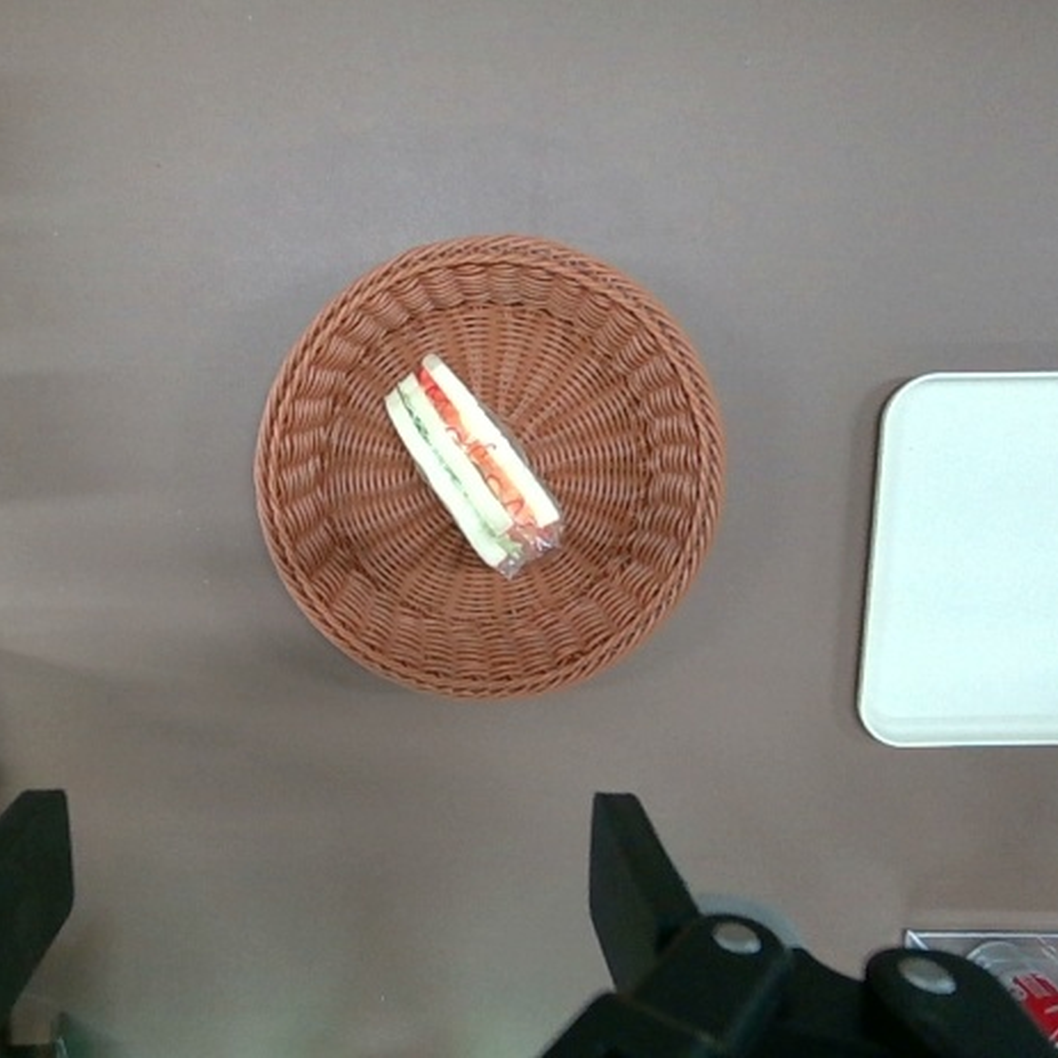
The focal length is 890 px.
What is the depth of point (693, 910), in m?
0.115
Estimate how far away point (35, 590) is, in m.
0.632
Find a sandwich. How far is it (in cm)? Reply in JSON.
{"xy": [471, 469], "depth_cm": 51.3}
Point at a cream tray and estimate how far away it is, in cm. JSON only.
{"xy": [1004, 556], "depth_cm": 61.6}
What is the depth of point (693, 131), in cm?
56.8
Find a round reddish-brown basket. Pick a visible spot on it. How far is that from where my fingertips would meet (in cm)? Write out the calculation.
Where the fingertips would meet: at (338, 805), depth ≈ 16.3 cm
Round reddish-brown basket: at (353, 579), depth ≈ 60.5 cm
Forward = object depth - fingertip depth = 60.5 - 16.3 = 44.2 cm
Right of the fingertips ≈ -2.3 cm
Down from the fingertips ≈ -1.3 cm
Distance = √(forward² + right² + down²) = √(44.2² + (-2.3)² + (-1.3)²) = 44.3 cm
